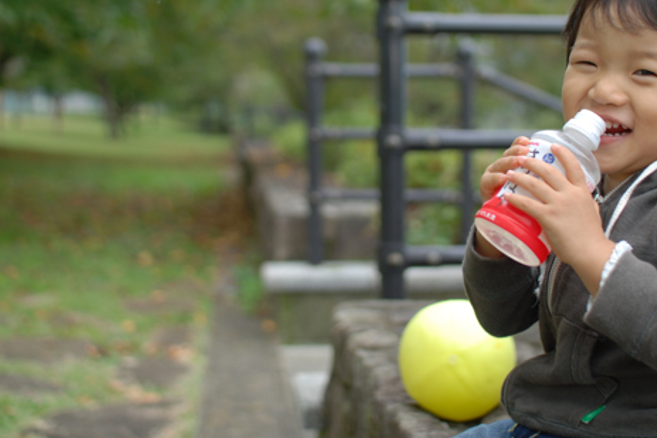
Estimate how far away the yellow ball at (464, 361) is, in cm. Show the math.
Edges: (459, 299), (459, 422)
Physical span: about 28.5 cm
Span in pixels = 422 - 299 = 123 px
Focal length: about 760 px
Depth = focal length * physical span / span in pixels = 760 * 28.5 / 123 = 176.1 cm
